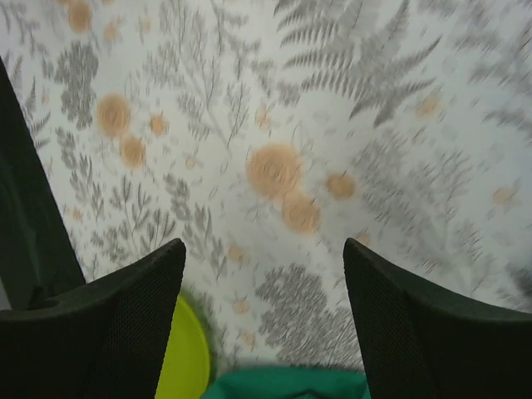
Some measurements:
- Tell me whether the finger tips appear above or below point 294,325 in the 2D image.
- Above
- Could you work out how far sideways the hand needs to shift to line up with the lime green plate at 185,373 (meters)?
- Left: 0.071 meters
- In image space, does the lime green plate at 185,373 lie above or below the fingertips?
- Below
